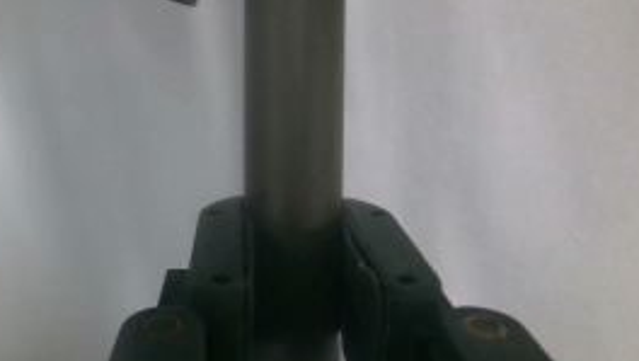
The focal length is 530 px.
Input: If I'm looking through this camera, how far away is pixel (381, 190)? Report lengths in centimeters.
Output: Depth: 15.4 centimeters.
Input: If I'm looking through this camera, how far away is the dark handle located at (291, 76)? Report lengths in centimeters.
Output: Depth: 7.8 centimeters.
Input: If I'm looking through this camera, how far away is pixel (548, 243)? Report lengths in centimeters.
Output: Depth: 15.3 centimeters.
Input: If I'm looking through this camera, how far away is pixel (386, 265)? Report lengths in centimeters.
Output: Depth: 7.5 centimeters.
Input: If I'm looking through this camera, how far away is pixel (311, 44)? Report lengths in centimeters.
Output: Depth: 7.8 centimeters.
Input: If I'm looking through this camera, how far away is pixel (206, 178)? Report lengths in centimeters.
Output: Depth: 15.4 centimeters.
